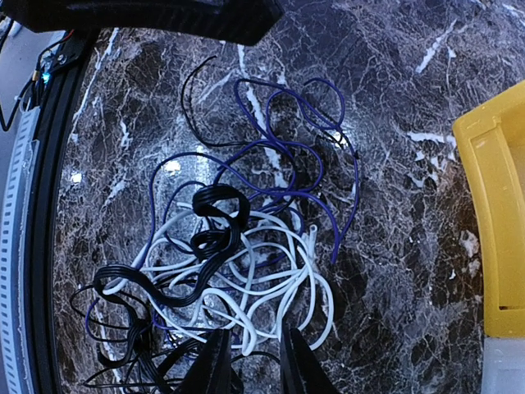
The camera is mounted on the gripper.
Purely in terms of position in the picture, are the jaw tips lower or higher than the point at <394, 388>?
Higher.

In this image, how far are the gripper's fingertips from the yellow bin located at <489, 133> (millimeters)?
~147 millimeters.

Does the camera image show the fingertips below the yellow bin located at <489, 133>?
Yes.

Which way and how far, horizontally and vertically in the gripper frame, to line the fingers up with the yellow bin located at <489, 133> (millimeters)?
Right by 119 millimeters, up by 71 millimeters.

